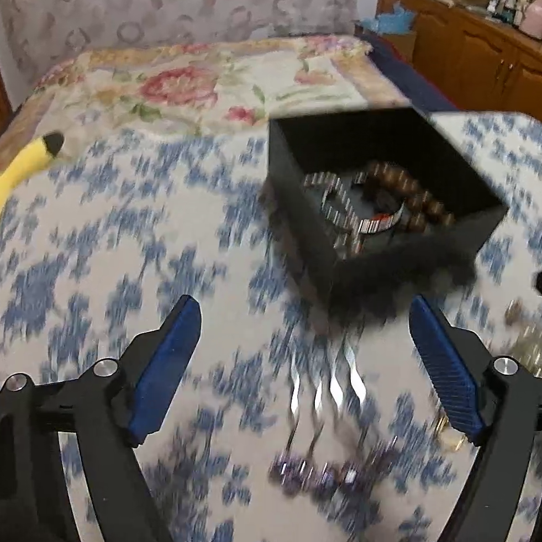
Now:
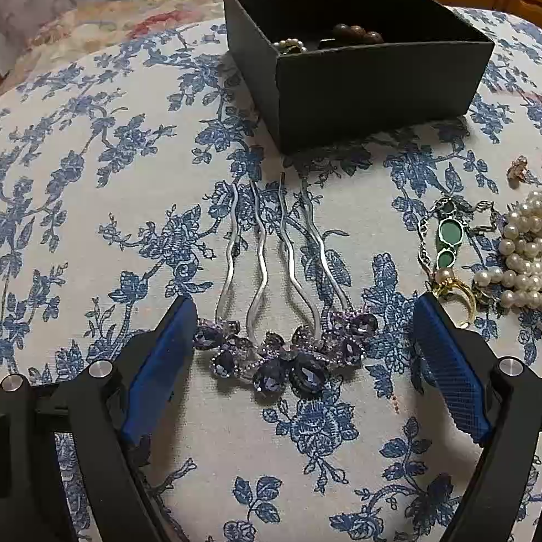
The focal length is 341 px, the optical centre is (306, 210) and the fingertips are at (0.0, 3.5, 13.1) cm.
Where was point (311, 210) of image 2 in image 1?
[351, 360]
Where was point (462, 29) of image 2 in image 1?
[482, 188]
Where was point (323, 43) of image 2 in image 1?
[358, 187]
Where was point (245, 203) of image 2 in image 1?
[298, 352]
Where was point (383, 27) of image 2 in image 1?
[408, 161]
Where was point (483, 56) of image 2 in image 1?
[498, 218]
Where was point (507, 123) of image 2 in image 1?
[509, 260]
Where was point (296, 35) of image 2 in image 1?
[332, 168]
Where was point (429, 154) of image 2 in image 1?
[444, 300]
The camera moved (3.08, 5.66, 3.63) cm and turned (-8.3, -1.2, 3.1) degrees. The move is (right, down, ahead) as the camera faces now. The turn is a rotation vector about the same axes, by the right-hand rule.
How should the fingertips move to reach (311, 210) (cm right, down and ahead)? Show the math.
Match in image 1: (351, 360)
Lens distortion: too large to triangulate
Depth by eye ≈ 15.2 cm
Right of the camera = (x − centre x) × depth / focal length = (311 − 306) × 15.2 / 341 = 0.2 cm
Down from the camera = (y − centre y) × depth / focal length = (210 − 210) × 15.2 / 341 = 0.0 cm
Offset = (right, down, depth) − fingertips = (0.2, 0.0, 15.2) − (0.0, 3.5, 13.1) = (0.2, -3.5, 2.1) cm
Between the fingers? no
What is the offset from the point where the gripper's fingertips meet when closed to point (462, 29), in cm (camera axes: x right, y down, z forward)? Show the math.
Match in image 1: (482, 188)
Lens distortion: too large to triangulate
Depth by eye ≈ 17.1 cm
Right of the camera ≈ 9.5 cm
Down from the camera ≈ -11.1 cm
Offset = (right, down, depth) − fingertips = (9.5, -11.1, 17.1) − (0.0, 3.5, 13.1) = (9.5, -14.6, 4.0) cm
Between the fingers? no
